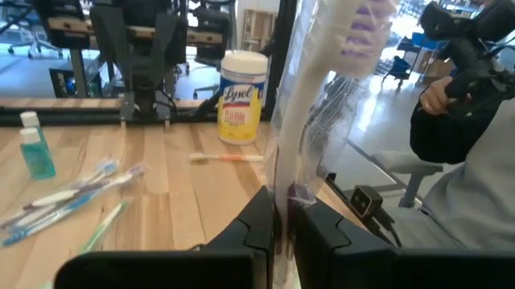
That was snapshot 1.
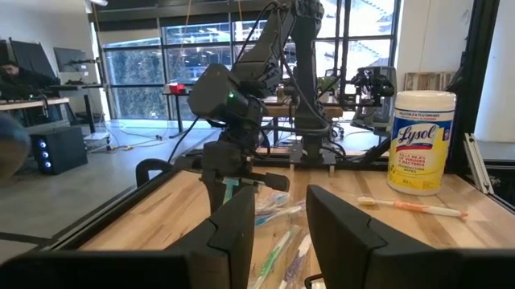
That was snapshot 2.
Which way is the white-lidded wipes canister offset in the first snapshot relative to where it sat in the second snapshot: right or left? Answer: Left.
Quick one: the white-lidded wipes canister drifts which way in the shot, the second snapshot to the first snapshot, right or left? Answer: Left.
